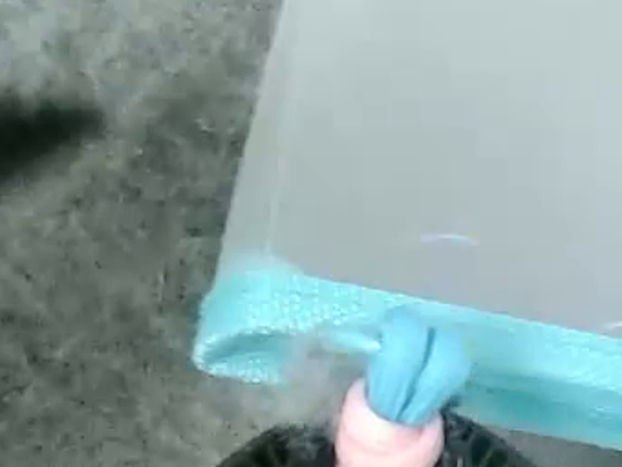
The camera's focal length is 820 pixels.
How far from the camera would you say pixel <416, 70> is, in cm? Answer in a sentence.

The estimated depth of pixel <416, 70> from the camera is 22.0 cm.

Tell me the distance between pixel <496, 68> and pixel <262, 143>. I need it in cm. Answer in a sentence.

The 3D distance between pixel <496, 68> and pixel <262, 143> comes to 6.5 cm.

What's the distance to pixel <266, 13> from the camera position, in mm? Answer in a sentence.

The estimated depth of pixel <266, 13> from the camera is 242 mm.

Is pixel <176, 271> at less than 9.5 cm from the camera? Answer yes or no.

No

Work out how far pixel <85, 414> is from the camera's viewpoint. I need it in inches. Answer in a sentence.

Pixel <85, 414> has a depth from the camera of 8.7 in.

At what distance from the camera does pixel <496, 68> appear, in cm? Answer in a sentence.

Pixel <496, 68> has a depth from the camera of 21.6 cm.

